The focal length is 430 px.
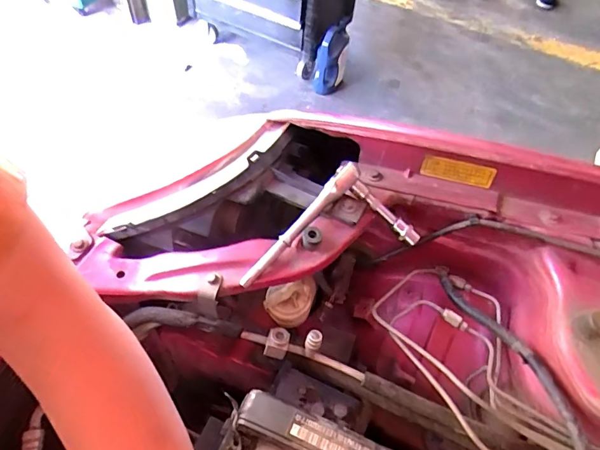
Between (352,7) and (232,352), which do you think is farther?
(352,7)

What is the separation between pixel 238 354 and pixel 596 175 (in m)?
0.49

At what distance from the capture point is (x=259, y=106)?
2097 mm

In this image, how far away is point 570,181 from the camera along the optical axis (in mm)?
448

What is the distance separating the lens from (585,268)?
462mm

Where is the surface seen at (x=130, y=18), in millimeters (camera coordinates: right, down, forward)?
(-848, -1032, 2154)

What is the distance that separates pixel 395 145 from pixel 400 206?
70mm

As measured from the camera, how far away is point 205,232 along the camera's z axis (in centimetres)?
48.1

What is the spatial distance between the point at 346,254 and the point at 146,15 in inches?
80.18

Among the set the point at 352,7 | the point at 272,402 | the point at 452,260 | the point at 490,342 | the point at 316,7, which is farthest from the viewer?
the point at 352,7

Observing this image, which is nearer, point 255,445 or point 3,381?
point 255,445

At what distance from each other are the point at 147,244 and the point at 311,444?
287 millimetres

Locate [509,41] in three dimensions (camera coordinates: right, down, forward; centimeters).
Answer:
(107.0, -93.7, 220.0)

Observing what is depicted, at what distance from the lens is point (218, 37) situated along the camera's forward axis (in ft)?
6.70

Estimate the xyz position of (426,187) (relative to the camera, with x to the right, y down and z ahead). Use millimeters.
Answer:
(145, -42, 492)

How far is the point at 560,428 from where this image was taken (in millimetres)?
422

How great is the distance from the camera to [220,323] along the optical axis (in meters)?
0.47

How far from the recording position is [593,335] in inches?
16.11

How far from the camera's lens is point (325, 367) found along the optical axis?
1.548 ft

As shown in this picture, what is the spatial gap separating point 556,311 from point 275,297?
0.29 m

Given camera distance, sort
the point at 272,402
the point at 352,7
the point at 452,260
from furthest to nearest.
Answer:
the point at 352,7 → the point at 452,260 → the point at 272,402

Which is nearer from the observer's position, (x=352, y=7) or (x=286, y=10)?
(x=286, y=10)
